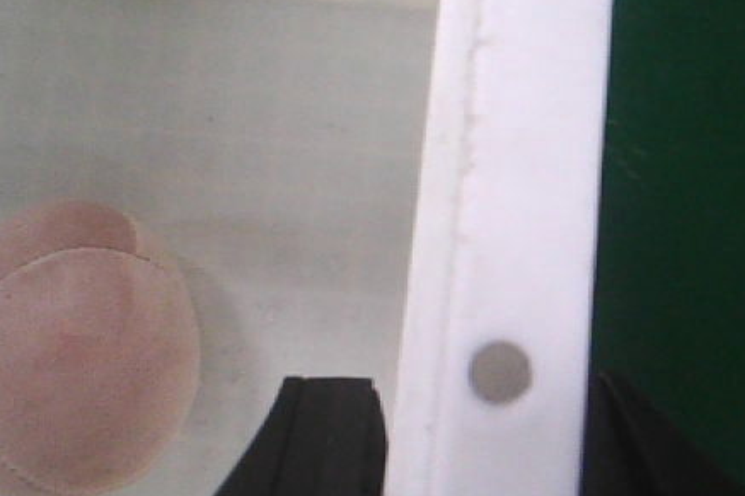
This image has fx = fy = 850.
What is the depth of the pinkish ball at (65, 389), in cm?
28.0
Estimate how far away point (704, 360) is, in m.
0.360
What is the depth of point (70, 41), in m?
0.334
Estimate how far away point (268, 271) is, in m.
0.311
